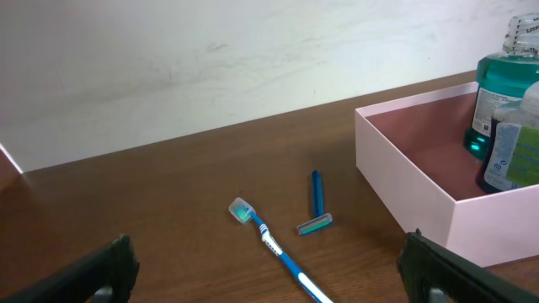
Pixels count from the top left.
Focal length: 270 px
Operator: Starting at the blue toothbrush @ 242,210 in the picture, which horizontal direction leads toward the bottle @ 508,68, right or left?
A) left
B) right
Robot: B
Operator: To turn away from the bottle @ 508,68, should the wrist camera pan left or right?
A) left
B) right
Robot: A
